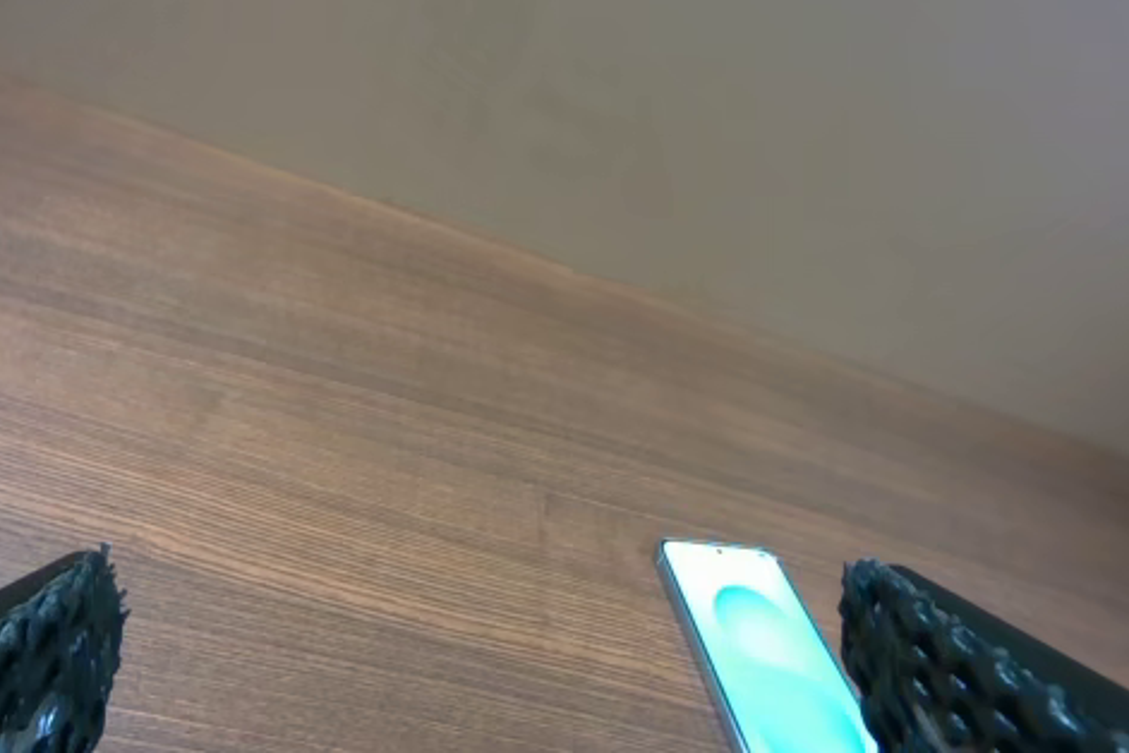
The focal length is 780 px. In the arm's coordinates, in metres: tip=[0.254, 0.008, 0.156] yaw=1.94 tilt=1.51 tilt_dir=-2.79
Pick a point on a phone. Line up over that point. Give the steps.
Phone: pixel (775, 682)
Where the gripper would land: below the image
Gap right in the image ≈ 0.182 m
Gap up in the image ≈ 0.143 m
Image right, in the arm's axes = (cos(yaw), sin(yaw)) = (cos(1.94), sin(1.94)) = (-0.361, 0.933)
Image up, in the arm's axes = (-sin(yaw), cos(yaw)) = (-0.933, -0.361)
Move = gap right × image right + gap up × image up = 0.182 × (-0.361, 0.933) + 0.143 × (-0.933, -0.361) = (-0.199, 0.118) m
Target = tip + move = (0.254, 0.008) + (-0.199, 0.118) = (0.055, 0.126) m
Length of the move = √((-0.199)² + 0.118²) = 0.231 m
Already lined up (within 0.02 m)? 0.231 ≥ 0.02, so no
